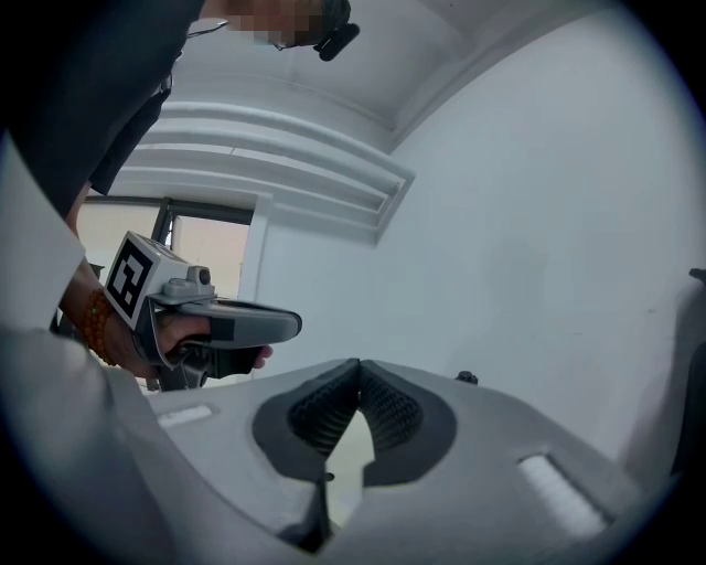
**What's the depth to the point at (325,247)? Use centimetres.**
approximately 131.5 centimetres

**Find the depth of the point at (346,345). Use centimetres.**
approximately 133.1 centimetres

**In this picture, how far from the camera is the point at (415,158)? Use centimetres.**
approximately 110.2 centimetres

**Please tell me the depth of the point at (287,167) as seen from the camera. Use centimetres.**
approximately 107.1 centimetres

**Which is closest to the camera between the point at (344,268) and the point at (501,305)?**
the point at (501,305)

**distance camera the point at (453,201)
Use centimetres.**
approximately 80.2 centimetres

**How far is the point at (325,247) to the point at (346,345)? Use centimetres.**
approximately 82.6 centimetres

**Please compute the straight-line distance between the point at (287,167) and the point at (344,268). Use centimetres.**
approximately 92.3 centimetres

